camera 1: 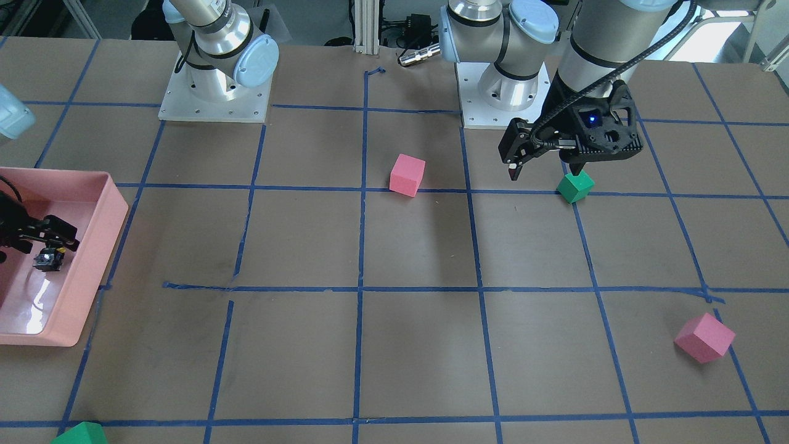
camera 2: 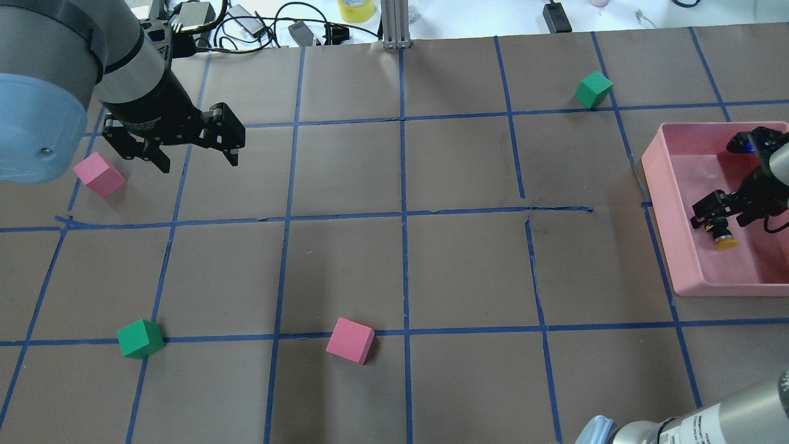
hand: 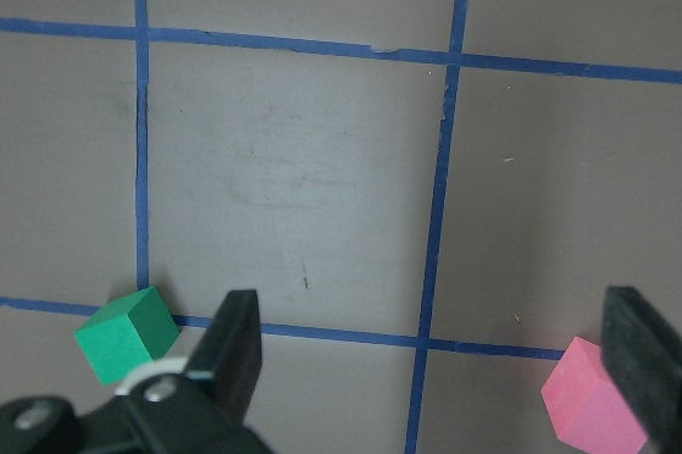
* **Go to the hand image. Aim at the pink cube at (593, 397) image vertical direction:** down
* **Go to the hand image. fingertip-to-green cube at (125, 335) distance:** 0.348 m
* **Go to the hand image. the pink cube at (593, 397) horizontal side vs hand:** right
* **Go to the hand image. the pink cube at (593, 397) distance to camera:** 0.405 m
